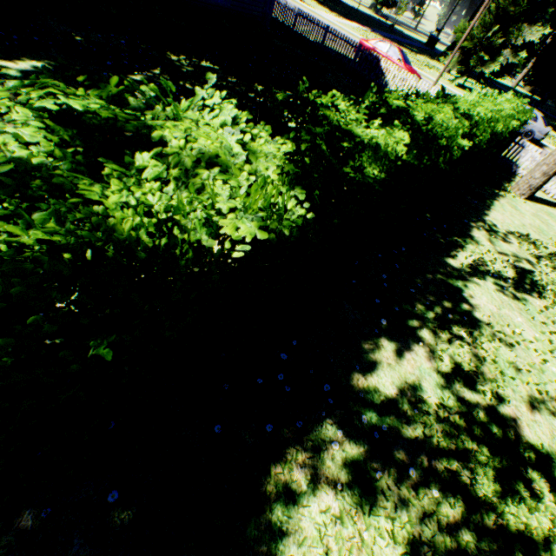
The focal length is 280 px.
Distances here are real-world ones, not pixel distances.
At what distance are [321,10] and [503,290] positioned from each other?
42.6 m

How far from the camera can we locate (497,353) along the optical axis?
16.3 feet

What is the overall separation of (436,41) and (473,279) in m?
67.9

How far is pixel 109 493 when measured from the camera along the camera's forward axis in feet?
7.83

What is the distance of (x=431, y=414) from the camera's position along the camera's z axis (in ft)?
12.4

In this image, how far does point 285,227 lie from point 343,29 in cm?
3589

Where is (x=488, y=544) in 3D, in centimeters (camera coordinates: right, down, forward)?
(230, 291, 304)

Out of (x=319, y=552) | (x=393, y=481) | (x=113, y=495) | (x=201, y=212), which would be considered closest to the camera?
(x=201, y=212)

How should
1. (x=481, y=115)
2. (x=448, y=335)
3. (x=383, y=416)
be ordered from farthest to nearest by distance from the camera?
1. (x=481, y=115)
2. (x=448, y=335)
3. (x=383, y=416)

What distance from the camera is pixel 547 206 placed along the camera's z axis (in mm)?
11969

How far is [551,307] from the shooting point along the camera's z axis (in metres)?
6.64

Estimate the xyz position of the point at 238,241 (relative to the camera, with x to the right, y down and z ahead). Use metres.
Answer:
(-0.27, -0.25, 1.93)

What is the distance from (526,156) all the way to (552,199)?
2326 mm

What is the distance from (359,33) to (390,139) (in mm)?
38514

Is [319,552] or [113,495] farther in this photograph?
[319,552]

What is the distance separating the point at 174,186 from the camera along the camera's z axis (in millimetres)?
1712

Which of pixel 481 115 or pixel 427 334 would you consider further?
pixel 481 115

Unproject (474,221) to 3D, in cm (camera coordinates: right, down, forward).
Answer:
(599, -171, 846)

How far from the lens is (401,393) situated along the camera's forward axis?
3912 millimetres

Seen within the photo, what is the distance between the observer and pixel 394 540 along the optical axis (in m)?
2.77

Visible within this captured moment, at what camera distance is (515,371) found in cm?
492

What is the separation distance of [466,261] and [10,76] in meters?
10.8

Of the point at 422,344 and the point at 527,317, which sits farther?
the point at 527,317
